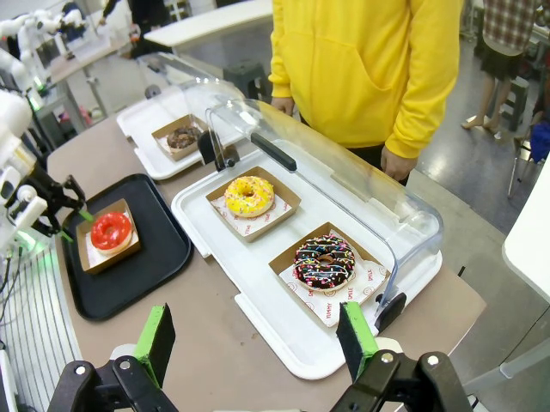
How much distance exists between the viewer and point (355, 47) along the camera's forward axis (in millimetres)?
488

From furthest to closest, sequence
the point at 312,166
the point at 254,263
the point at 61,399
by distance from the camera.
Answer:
the point at 254,263 → the point at 312,166 → the point at 61,399

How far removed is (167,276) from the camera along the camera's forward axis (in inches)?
20.15

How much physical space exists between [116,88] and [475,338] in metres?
3.540

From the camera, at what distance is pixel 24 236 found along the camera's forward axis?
74.2cm

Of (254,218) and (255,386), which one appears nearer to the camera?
(255,386)

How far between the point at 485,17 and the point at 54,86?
2.948m

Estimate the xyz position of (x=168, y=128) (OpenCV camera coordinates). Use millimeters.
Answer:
(-304, -237, 824)

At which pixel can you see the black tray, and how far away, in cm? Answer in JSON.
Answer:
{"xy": [155, 267], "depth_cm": 54.1}

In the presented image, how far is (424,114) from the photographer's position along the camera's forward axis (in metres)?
0.499

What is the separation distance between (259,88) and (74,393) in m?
2.619

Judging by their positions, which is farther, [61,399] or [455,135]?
[455,135]

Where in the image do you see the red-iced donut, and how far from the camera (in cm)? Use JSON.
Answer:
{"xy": [110, 231], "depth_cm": 57.1}

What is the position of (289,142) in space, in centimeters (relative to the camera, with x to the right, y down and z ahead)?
(2.0, -10.2, 45.1)

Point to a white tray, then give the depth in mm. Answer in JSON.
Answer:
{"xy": [275, 339], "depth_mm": 408}

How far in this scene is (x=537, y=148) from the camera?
116.5cm

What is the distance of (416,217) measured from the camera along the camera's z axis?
0.345 metres

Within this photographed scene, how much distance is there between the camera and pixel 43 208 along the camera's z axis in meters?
0.416

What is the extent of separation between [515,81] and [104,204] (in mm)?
2617

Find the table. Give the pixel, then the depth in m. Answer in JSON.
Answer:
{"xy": [215, 352], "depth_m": 0.426}

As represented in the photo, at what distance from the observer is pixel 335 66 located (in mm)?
547
